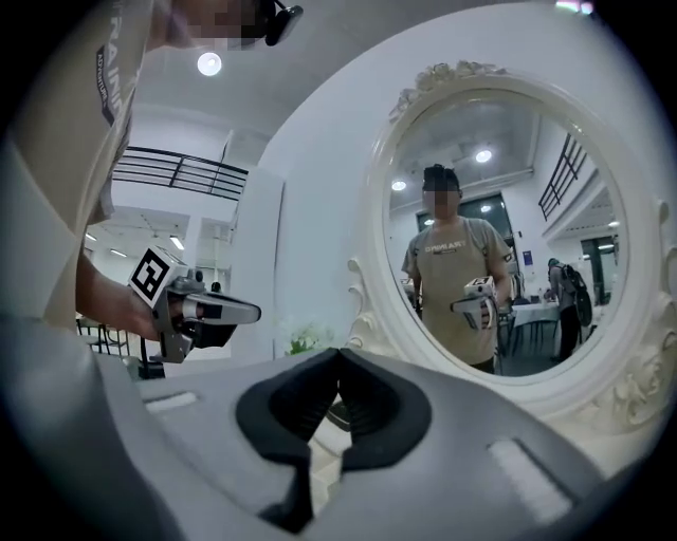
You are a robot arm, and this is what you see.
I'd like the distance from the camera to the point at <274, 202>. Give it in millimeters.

The distance between the lens and the point at <274, 202> is 976 millimeters.

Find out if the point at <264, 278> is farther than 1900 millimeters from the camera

No

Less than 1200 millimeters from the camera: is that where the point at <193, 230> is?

No

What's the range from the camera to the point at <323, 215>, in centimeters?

The point at <323, 215> lies at roughly 58.4 centimeters from the camera.

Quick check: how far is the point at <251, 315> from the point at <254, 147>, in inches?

Measured in 3D, the distance from the point at <251, 315> to the point at <254, 147> is 193.2 inches.

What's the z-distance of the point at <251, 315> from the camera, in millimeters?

The range from the camera to the point at <251, 315> is 206 millimeters.

